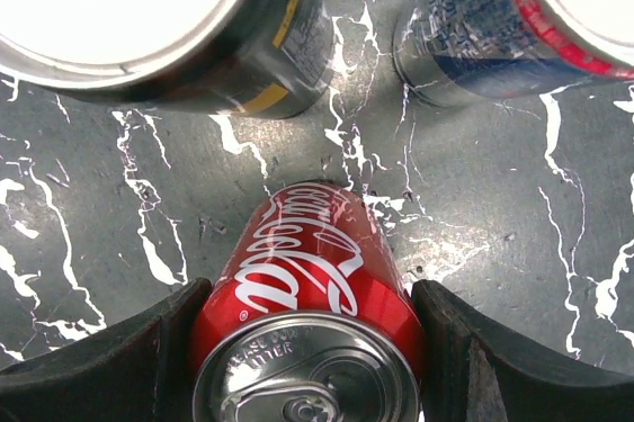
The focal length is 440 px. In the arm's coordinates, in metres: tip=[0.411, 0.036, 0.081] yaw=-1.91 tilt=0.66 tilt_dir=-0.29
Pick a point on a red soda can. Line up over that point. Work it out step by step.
Red soda can: pixel (307, 335)
Where the gripper would land: (315, 288)
Error right in the picture ≈ 0.002 m
Error up in the picture ≈ 0.007 m (measured in the arm's xy plane; from this camera angle, the point appears below the landing spot)
Picture right, in the arm's axes = (cos(yaw), sin(yaw)) = (cos(-1.91), sin(-1.91)) = (-0.333, -0.943)
Picture up, in the arm's axes = (-sin(yaw), cos(yaw)) = (0.943, -0.333)
Move = error right × picture right + error up × picture up = 0.002 × (-0.333, -0.943) + 0.007 × (0.943, -0.333) = (0.006, -0.004) m
Goal = tip + move = (0.411, 0.036) + (0.006, -0.004) = (0.417, 0.032) m
Length of the move = √(0.006² + (-0.004)²) = 0.007 m
Lined up before the move (within 0.02 m)? 0.007 < 0.02, so yes
